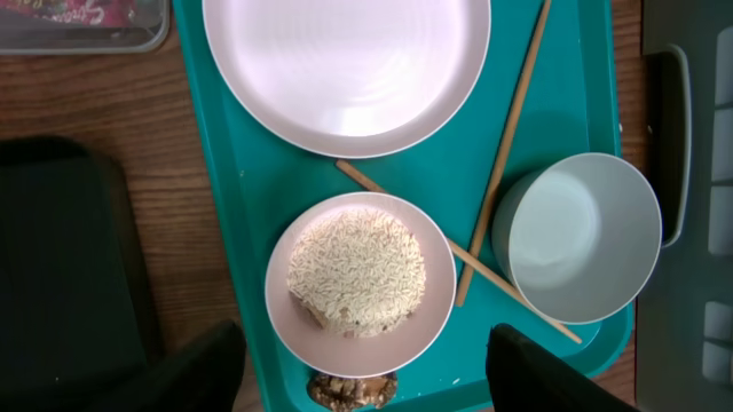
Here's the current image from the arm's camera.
Determine how far the end effector tips are from the round white plate located at (349, 72). Report lengths in cm. Answer: 21
Estimate how much forward motion is left before the fingertips draw even with the white bowl located at (576, 230). Report lengths in cm. Answer: 19
Is the white bowl located at (576, 230) leftwards compared to the claw? Return a boolean. Answer: False
